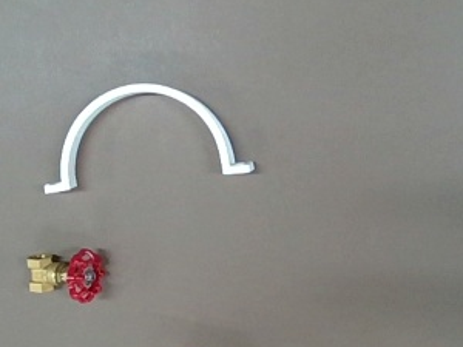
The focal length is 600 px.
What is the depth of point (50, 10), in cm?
56.3
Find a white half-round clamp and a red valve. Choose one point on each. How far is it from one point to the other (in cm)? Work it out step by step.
White half-round clamp: at (68, 159), depth ≈ 56.2 cm
Red valve: at (85, 273), depth ≈ 56.8 cm
Difference in the image plane ≈ 10.9 cm
Depth difference = 56.8 - 56.2 = 0.6 cm
Distance = √(difference in the image plane² + depth difference²) = √(10.9² + 0.6²) = 10.9 cm
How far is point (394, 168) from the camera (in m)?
0.563
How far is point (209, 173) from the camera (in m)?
0.578
